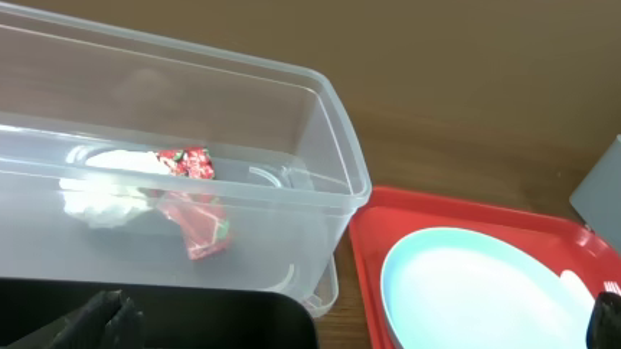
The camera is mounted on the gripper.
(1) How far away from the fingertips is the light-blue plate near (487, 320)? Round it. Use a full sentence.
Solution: The light-blue plate near (487, 320) sits 0.29 m from the gripper's fingertips.
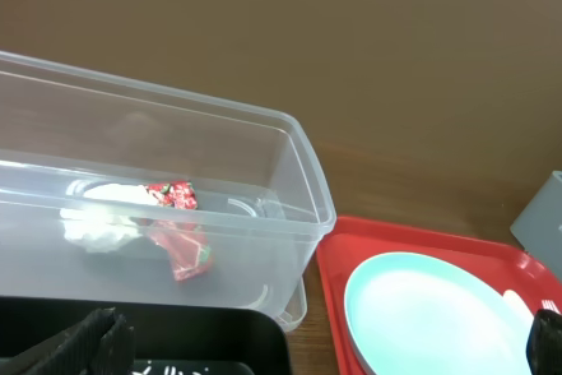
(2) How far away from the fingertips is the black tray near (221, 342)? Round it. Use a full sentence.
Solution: The black tray near (221, 342) sits 0.20 m from the gripper's fingertips.
